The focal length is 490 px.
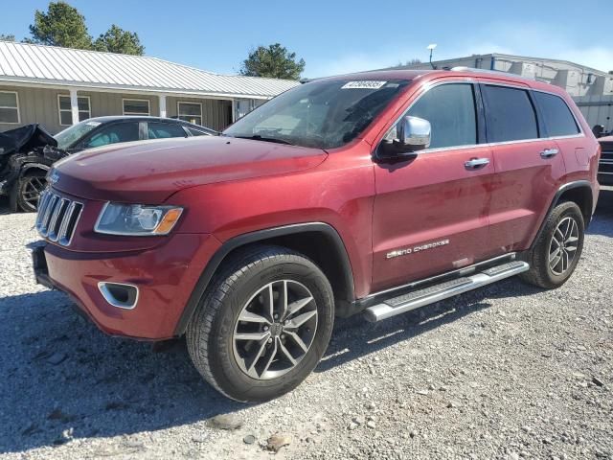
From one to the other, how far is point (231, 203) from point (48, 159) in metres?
6.75

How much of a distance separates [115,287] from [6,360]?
1432 mm

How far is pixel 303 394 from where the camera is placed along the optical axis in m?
3.00

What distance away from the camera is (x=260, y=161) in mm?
2756

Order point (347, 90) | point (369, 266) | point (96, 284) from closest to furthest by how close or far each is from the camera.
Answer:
1. point (96, 284)
2. point (369, 266)
3. point (347, 90)

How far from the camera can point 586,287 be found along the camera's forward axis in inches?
196

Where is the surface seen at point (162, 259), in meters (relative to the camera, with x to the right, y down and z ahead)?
(-0.70, 0.14, 2.39)

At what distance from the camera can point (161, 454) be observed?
2.44m

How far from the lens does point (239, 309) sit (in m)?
2.63

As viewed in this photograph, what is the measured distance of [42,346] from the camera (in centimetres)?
349

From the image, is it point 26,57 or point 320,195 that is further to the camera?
point 26,57

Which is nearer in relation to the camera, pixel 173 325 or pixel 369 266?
pixel 173 325

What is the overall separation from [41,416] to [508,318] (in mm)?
3485

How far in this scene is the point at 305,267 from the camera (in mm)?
2824

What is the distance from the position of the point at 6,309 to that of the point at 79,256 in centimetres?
211

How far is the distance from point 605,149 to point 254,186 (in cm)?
878

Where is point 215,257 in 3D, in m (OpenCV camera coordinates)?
(-0.46, 0.14, 2.50)

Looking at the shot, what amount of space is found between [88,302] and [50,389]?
2.76 ft

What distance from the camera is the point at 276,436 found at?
2604 mm

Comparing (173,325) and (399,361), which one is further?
(399,361)

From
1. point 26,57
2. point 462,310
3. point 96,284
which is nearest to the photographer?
point 96,284

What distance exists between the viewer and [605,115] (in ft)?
59.3

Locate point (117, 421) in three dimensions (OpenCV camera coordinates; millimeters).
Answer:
(-1030, 1040, 2693)
